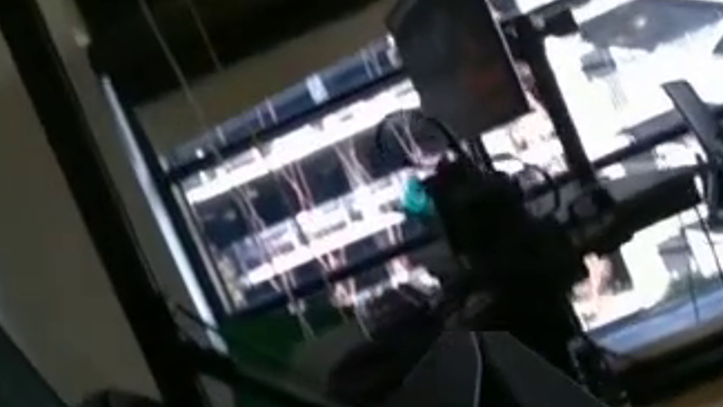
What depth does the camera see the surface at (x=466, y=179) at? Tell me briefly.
0.63 m or so.
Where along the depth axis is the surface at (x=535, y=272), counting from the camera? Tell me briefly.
Maybe 0.55 m.
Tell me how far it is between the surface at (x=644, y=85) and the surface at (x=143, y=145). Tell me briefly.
Somewhere around 2.55 m.
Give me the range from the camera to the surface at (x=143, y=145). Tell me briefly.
Close to 3.79 m.
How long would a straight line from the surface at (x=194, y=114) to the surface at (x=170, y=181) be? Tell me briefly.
0.37 m or so.
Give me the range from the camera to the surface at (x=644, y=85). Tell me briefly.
It's roughly 3.52 m from the lens.
